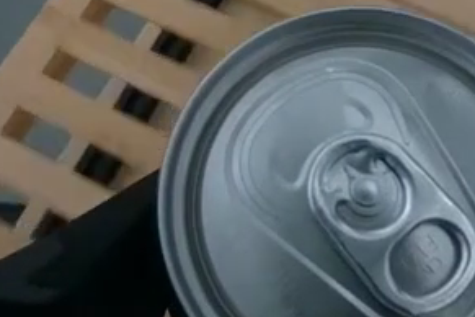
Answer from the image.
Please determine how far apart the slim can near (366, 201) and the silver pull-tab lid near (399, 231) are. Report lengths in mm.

5 millimetres

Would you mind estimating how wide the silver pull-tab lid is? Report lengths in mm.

15 millimetres

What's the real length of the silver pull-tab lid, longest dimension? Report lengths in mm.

25 millimetres

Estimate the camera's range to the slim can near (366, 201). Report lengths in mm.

68 millimetres

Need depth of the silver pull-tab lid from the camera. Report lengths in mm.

67 millimetres

